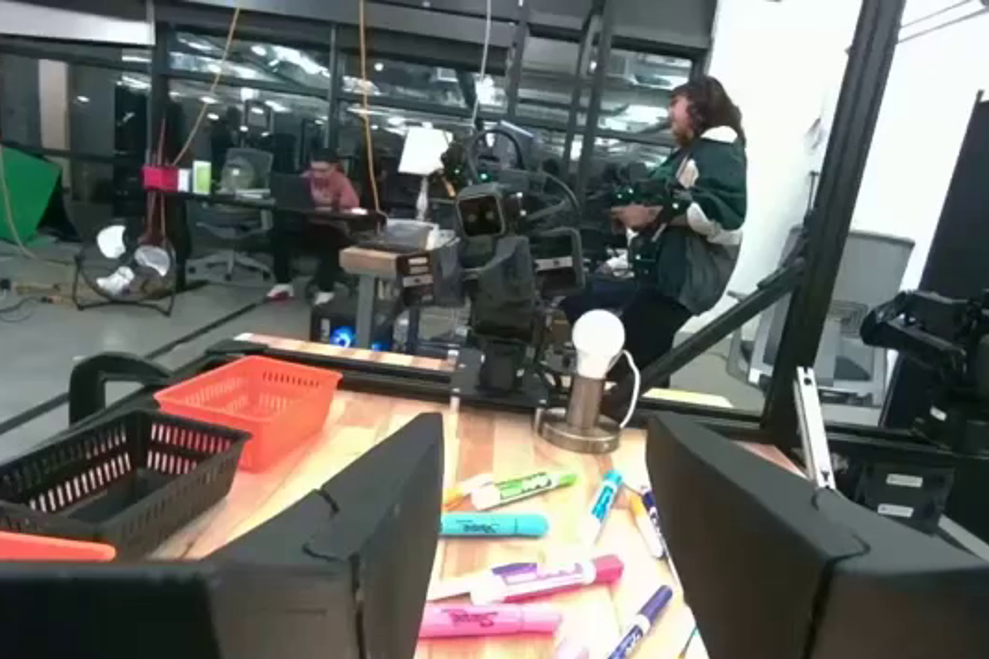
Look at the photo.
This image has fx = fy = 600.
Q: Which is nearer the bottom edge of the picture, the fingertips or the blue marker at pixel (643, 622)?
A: the blue marker at pixel (643, 622)
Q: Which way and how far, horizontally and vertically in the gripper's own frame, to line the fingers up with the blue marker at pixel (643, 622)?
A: right: 86 millimetres and down: 256 millimetres
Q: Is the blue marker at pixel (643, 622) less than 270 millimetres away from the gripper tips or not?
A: no
